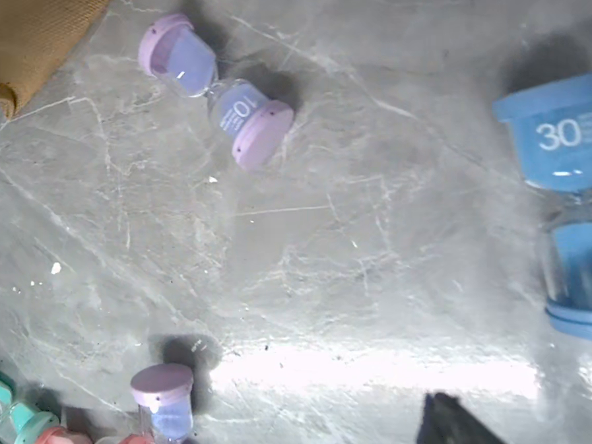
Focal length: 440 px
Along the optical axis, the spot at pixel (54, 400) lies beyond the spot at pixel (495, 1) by 139 millimetres.
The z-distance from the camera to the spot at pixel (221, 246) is 309 millimetres.
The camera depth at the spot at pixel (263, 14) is 278 millimetres.
